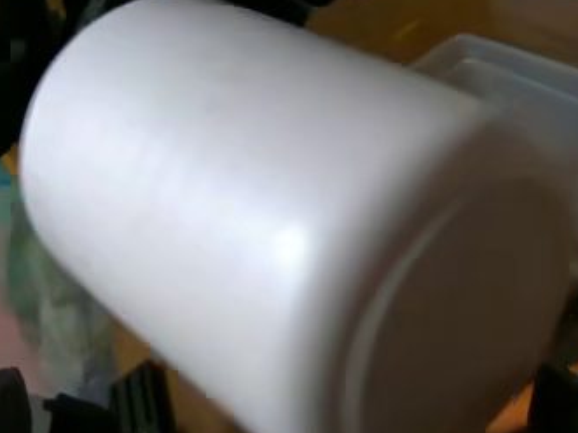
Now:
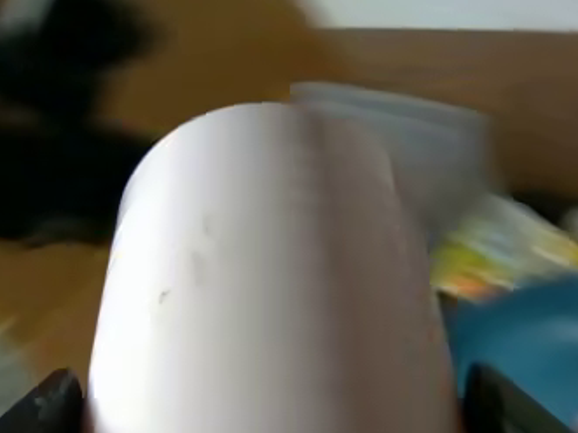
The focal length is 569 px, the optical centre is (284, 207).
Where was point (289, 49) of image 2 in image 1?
out of view
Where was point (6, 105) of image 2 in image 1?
moved
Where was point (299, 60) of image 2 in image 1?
[446, 7]
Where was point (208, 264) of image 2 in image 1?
moved
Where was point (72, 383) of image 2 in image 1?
on the gripper
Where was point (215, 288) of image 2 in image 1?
moved
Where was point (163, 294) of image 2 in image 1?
moved
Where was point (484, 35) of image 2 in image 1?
out of view
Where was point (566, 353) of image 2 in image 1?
out of view
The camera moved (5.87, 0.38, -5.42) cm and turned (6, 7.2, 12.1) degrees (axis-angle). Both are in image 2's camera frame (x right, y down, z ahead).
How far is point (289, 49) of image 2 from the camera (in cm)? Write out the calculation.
Same point in image 1: out of view, so can't triangulate
Depth ≈ 107.0 cm
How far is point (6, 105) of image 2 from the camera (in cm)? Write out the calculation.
Same point in image 1: it moved, so can't triangulate
Depth ≈ 24.6 cm
